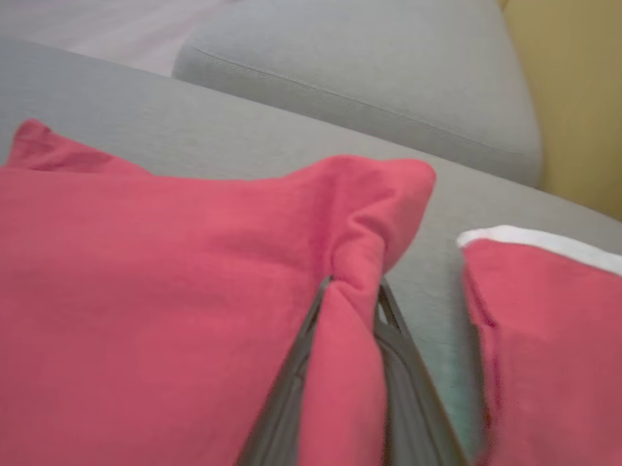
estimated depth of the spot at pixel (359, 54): 47 centimetres
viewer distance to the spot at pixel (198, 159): 23 centimetres
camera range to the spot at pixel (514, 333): 12 centimetres
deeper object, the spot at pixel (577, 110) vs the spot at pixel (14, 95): The spot at pixel (577, 110)
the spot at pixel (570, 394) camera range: 11 centimetres
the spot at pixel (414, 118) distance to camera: 42 centimetres
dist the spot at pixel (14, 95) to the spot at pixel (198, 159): 15 centimetres
